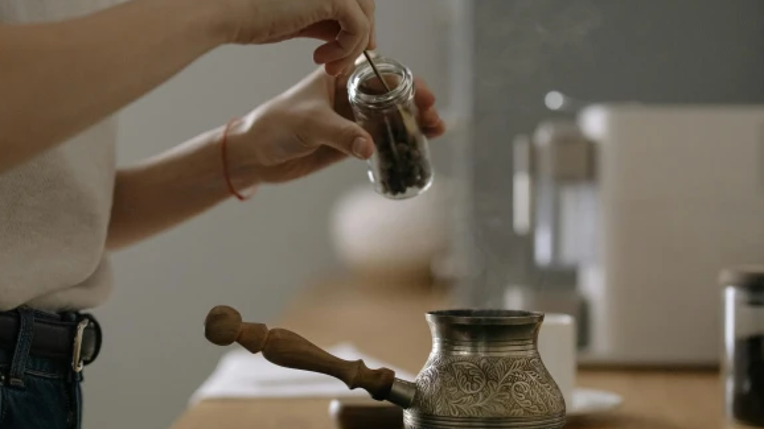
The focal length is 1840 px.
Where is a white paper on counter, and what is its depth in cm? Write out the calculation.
Location: (280, 378)
Edge pixels: (193, 394), (413, 375)
Apparent span = sqrt((413 - 193)^2 + (394 - 375)^2) = 221 px
True span ≈ 19.3 cm
Distance from the camera = focal length * true span / apparent span = 1840 * 19.3 / 221 = 160.7 cm
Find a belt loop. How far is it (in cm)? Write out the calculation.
Location: (21, 346)
Edge pixels: (16, 386), (27, 306)
Apparent span = sqrt((27 - 16)^2 + (386 - 306)^2) = 81 px
True span ≈ 5.2 cm
Distance from the camera = focal length * true span / apparent span = 1840 * 5.2 / 81 = 118.1 cm
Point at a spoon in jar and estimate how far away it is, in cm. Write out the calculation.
Location: (401, 110)
Edge pixels: (364, 50), (417, 132)
Apparent span = sqrt((417 - 364)^2 + (132 - 50)^2) = 98 px
True span ≈ 7.2 cm
Distance from the camera = focal length * true span / apparent span = 1840 * 7.2 / 98 = 135.2 cm
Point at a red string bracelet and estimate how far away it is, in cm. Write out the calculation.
Location: (228, 164)
Edge pixels: (226, 123), (238, 199)
Apparent span = sqrt((238 - 226)^2 + (199 - 123)^2) = 77 px
True span ≈ 6.1 cm
Distance from the camera = focal length * true span / apparent span = 1840 * 6.1 / 77 = 145.8 cm
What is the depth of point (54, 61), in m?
1.020
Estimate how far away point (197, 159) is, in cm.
144.5
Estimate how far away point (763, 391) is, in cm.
139.6
